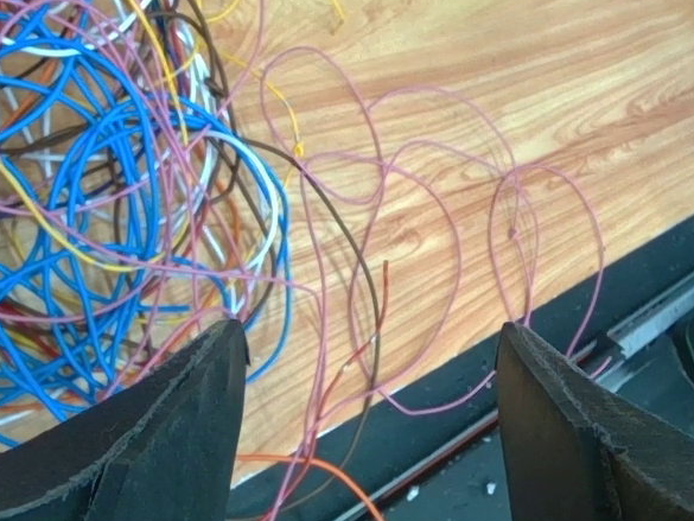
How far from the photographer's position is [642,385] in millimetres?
420

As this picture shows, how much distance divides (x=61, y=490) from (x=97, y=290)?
19.3 cm

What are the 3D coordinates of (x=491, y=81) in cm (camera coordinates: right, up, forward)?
(7.5, 9.2, 39.3)

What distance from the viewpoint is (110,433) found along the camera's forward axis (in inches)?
3.60

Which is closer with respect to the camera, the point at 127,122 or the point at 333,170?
the point at 127,122

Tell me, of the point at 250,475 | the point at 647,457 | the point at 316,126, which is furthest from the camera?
the point at 316,126

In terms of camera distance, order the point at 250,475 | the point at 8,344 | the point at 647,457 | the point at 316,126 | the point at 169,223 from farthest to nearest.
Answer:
the point at 316,126, the point at 250,475, the point at 169,223, the point at 8,344, the point at 647,457

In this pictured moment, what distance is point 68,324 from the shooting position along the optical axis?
0.242 m

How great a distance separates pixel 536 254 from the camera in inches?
15.30

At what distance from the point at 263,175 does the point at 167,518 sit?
6.70 inches

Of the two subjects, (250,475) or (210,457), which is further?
(250,475)

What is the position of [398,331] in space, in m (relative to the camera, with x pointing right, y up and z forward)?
(0.022, -0.030, 0.331)

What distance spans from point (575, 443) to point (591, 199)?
0.352 meters

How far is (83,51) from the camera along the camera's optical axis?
0.216 meters

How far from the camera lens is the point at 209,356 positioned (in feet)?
0.402

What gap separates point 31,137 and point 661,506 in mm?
238

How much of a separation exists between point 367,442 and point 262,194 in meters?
0.113

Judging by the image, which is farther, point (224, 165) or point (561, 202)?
point (561, 202)

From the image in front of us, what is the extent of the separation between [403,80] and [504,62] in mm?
74

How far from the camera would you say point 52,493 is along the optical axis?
71mm

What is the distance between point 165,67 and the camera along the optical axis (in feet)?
0.783

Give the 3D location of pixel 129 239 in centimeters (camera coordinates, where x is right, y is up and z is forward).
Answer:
(-6.8, 0.7, 24.6)

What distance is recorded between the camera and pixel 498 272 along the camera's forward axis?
370 millimetres
